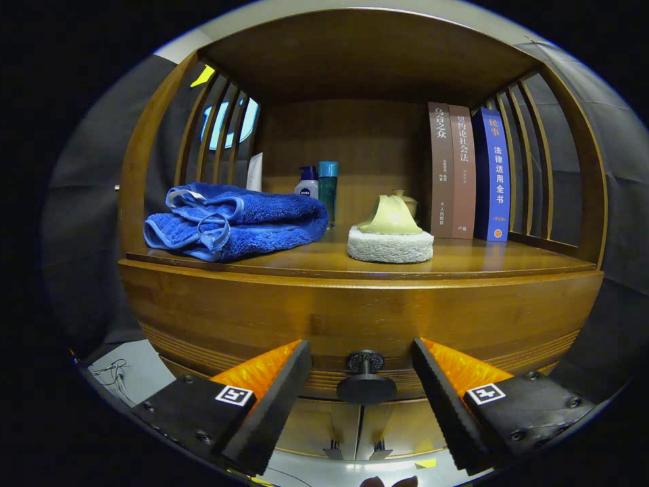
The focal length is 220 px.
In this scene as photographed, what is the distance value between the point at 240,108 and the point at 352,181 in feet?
1.065

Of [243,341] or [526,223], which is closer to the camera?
[243,341]

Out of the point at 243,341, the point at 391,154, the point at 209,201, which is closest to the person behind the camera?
the point at 243,341

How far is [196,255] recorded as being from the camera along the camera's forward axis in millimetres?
166

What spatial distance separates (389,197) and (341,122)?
382 mm

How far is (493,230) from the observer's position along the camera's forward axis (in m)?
0.267

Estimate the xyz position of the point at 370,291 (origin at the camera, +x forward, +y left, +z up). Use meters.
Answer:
(0.124, -0.026, -0.032)

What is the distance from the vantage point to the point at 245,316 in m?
0.140

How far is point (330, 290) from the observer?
128 millimetres

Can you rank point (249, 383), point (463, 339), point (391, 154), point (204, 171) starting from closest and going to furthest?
point (249, 383)
point (463, 339)
point (204, 171)
point (391, 154)

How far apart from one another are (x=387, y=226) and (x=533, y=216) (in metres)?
0.288

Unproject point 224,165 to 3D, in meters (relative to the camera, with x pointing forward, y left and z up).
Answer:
(0.377, 0.202, 0.173)

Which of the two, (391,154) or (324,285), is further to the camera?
(391,154)

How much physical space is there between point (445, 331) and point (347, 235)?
0.220 meters

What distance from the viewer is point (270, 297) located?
135mm

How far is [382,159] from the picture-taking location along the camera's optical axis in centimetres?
44.4

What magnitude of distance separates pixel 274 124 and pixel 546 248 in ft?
2.036

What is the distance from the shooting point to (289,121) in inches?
18.06

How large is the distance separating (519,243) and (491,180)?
0.124 meters

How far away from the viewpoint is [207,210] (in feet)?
0.675

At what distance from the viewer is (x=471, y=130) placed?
0.843 ft

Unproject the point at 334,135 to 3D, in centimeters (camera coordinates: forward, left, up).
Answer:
(45.1, -1.3, 28.2)
